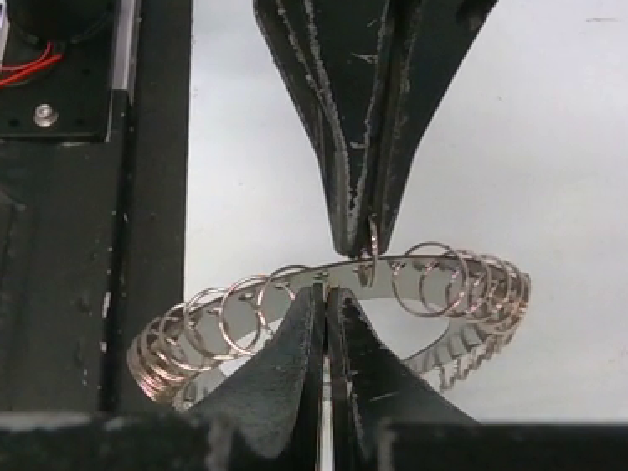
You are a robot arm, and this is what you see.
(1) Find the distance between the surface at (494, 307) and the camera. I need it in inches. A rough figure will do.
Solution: 8
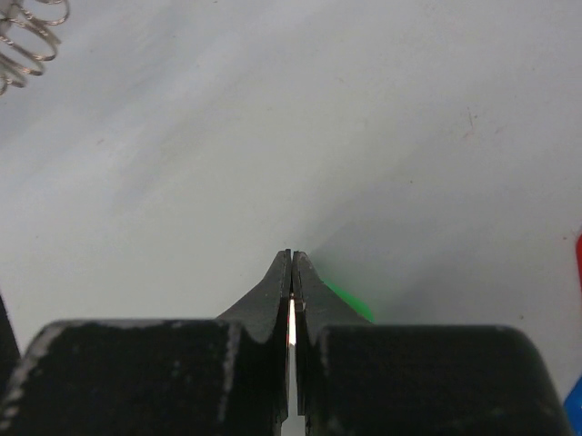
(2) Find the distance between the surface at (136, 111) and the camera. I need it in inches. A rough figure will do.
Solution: 9
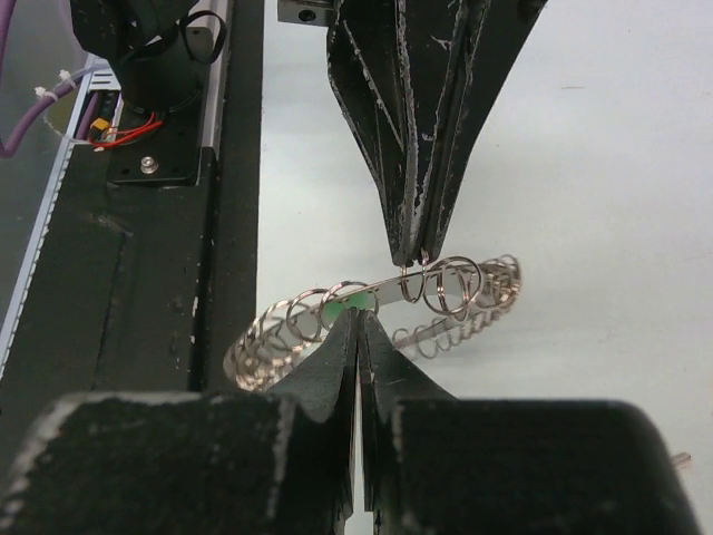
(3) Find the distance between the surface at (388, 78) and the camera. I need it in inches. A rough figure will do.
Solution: 5
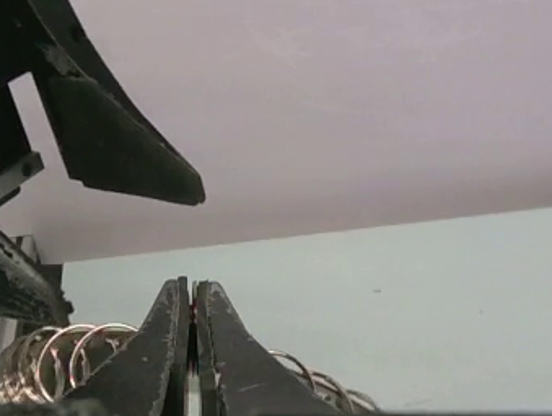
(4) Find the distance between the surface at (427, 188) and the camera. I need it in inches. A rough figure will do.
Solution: 31
